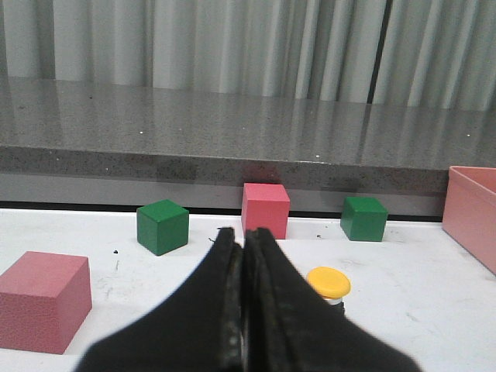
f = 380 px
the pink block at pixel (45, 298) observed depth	307 mm
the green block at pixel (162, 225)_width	63 mm
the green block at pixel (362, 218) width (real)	64 mm
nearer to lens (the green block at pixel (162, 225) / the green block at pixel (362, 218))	The green block at pixel (162, 225)
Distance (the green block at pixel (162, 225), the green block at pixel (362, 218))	277 mm
